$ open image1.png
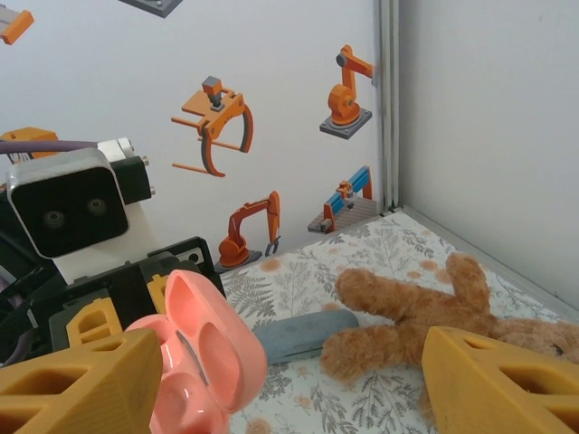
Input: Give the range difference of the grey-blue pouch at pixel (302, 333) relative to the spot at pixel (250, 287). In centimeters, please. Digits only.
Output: -16.2
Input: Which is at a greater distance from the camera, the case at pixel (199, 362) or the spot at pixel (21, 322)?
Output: spot at pixel (21, 322)
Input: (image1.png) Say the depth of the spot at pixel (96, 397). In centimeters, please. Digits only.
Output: 6.5
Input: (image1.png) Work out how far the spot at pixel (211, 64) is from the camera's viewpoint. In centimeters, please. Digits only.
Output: 61.8
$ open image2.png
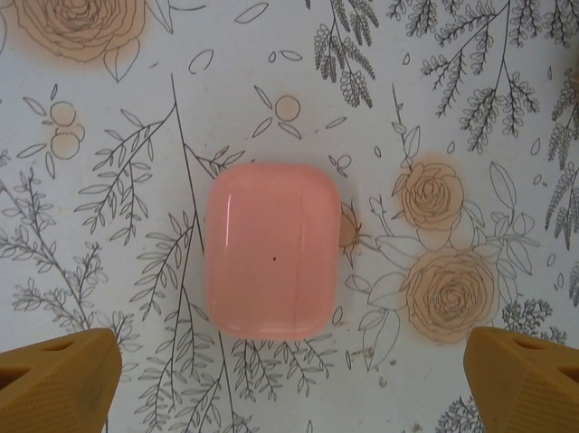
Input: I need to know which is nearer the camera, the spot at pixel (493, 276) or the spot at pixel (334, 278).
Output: spot at pixel (334, 278)
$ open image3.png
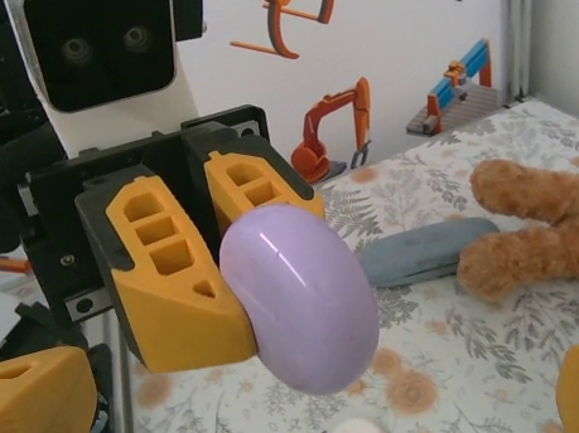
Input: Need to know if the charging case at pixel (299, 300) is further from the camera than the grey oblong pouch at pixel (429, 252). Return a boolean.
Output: false
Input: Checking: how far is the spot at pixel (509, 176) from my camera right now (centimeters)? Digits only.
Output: 50.6
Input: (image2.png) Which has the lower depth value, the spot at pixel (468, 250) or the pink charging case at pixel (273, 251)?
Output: pink charging case at pixel (273, 251)
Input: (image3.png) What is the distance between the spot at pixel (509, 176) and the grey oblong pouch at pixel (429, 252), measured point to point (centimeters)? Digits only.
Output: 11.7
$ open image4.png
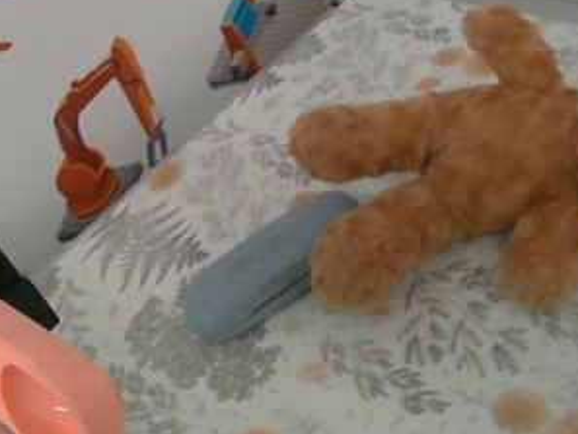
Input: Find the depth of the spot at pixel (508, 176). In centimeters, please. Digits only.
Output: 52.8
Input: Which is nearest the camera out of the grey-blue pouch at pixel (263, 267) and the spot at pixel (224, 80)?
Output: grey-blue pouch at pixel (263, 267)
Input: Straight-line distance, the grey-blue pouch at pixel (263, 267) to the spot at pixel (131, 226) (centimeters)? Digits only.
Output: 21.0
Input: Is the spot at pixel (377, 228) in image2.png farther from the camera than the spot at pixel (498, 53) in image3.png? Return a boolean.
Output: false
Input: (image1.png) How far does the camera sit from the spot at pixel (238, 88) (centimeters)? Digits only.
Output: 65.3
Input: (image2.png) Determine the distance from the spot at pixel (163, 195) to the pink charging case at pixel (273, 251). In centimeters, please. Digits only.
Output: 4.6
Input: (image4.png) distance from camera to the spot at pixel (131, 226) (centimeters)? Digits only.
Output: 75.2
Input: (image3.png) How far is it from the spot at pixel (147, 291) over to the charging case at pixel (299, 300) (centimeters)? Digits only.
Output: 4.4
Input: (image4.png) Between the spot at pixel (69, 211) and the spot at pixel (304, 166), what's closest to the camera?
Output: spot at pixel (304, 166)
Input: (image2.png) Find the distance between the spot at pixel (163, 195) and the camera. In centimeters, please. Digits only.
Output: 12.6
